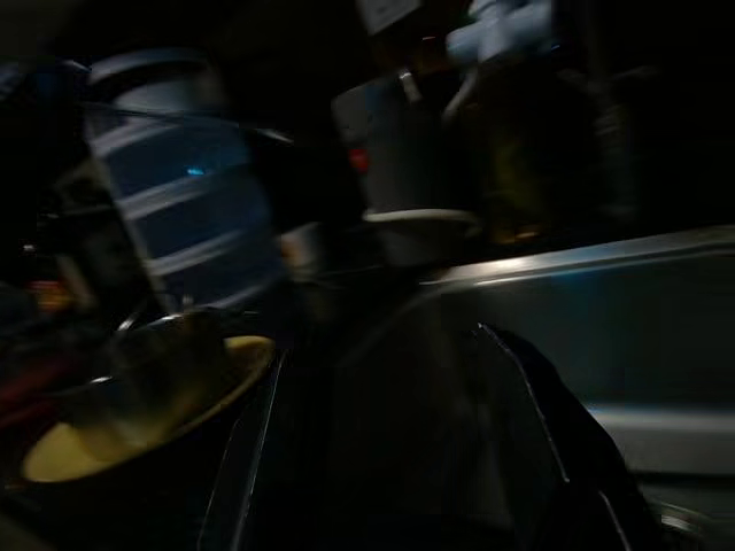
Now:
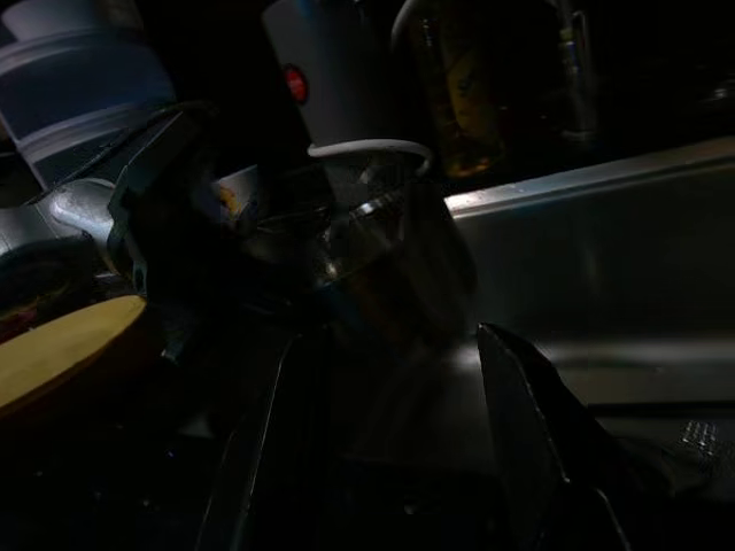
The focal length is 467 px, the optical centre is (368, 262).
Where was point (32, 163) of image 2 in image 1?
[127, 220]
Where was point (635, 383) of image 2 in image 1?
[679, 451]
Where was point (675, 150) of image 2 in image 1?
[712, 229]
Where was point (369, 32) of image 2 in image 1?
[424, 116]
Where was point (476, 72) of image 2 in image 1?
[521, 151]
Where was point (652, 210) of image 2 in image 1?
[691, 284]
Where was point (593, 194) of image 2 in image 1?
[632, 266]
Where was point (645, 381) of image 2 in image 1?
[690, 450]
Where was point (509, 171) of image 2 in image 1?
[552, 240]
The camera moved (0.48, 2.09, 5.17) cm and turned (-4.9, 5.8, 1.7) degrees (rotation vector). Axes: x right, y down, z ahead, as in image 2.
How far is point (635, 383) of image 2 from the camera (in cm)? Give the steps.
Same point in image 1: (679, 451)
Lens distortion: small
Without the rotation = (679, 451) rotated by (4.9, -5.8, -1.7) degrees = (612, 389)
Parallax in x = 612 - 635 = -23 px
Pixels from centre = 612 - 368 = 244 px
Depth = (focal length * move right - pixels from centre * move ahead) / parallax = (467 * 0.48 - 244 * 5.17) / (-23) = (224.16 - 1261.48) / (-23) = -1037.32 / (-23) = 45.1 cm
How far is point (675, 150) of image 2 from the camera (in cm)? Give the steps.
Same point in image 1: (712, 229)
Lens distortion: small
Without the rotation = (712, 229) rotated by (4.9, -5.8, -1.7) degrees = (645, 183)
Parallax in y = 183 - 150 = 33 px
Pixels from centre = 183 - 262 = -79 px
Depth = (focal length * move down - pixels from centre * move ahead) / parallax = (467 * 2.09 - (-79) * 5.17) / 33 = (976.03 - (-408.43)) / 33 = 1384.46 / 33 = 42.0 cm
